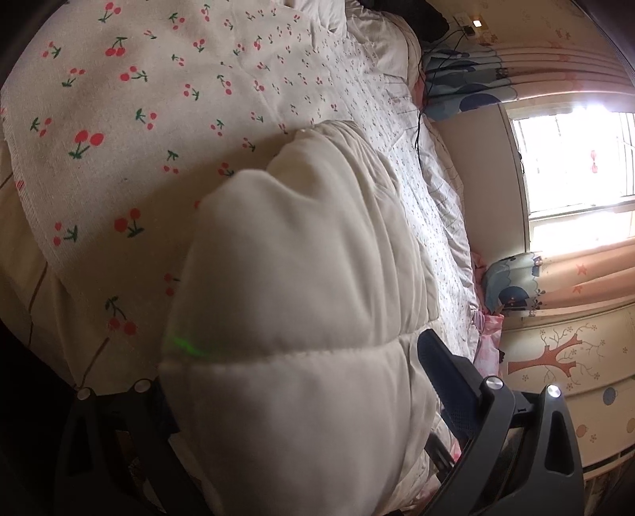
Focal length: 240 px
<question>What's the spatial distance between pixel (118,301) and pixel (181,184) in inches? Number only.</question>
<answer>3</answer>
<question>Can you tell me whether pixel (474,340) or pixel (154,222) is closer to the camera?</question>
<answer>pixel (154,222)</answer>
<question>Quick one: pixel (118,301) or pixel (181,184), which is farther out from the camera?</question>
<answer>pixel (181,184)</answer>
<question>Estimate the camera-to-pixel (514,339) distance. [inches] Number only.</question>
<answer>54</answer>
